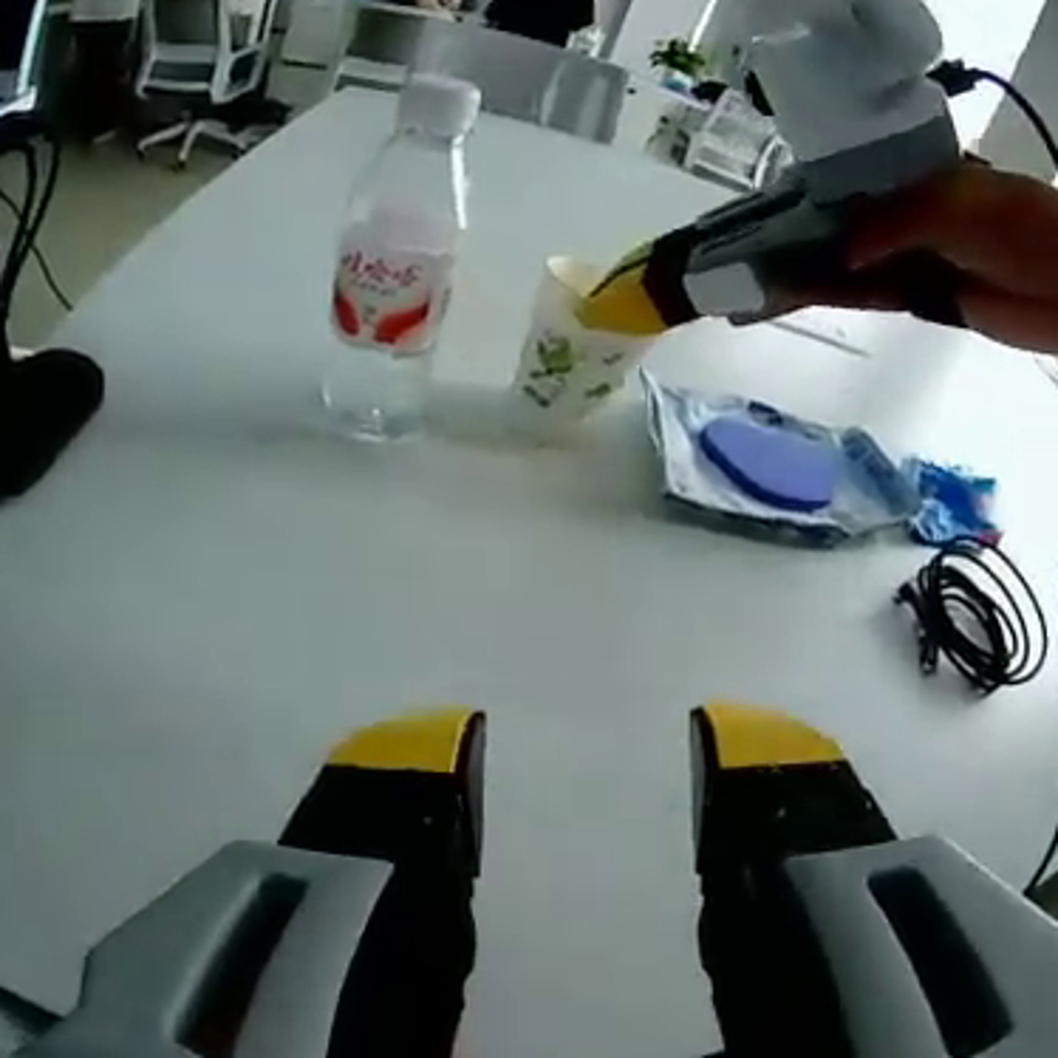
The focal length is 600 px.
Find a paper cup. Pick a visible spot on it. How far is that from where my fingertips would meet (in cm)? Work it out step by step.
Where the fingertips would meet: at (576, 681), depth ≈ 12.4 cm
Paper cup: at (575, 363), depth ≈ 30.3 cm
Ahead = object depth - fingertip depth = 30.3 - 12.4 = 17.9 cm
Right of the fingertips ≈ -0.4 cm
Down from the fingertips ≈ -9.5 cm
Distance = √(ahead² + right² + down²) = √(17.9² + (-0.4)² + (-9.5)²) = 20.3 cm
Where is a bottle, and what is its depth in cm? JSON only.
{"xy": [405, 227], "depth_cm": 21.4}
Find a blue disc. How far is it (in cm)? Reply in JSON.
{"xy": [782, 468], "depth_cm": 37.8}
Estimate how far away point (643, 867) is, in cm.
18.0
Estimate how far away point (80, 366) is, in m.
0.220
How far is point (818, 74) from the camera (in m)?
0.161
